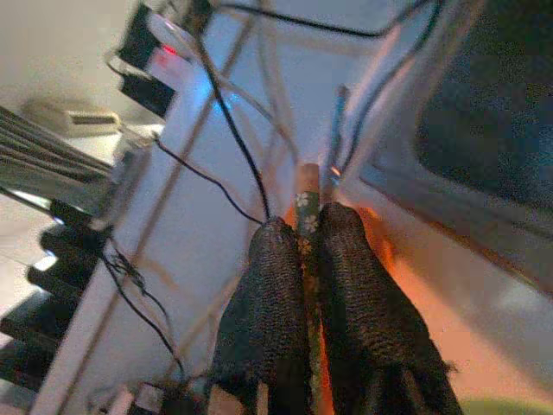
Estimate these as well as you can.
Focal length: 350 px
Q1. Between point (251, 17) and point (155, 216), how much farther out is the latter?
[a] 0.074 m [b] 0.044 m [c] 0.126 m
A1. a

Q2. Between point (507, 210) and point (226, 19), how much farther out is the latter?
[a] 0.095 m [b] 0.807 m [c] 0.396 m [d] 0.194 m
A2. d

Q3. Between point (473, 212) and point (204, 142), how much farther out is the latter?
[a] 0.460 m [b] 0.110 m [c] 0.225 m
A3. c

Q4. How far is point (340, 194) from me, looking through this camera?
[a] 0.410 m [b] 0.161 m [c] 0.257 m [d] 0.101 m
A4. a

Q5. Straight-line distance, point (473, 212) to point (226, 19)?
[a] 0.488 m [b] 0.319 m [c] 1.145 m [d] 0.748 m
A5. b

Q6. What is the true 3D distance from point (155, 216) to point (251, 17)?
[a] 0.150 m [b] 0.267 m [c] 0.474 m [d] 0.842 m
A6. b

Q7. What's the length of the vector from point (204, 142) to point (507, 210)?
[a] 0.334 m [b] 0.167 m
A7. a

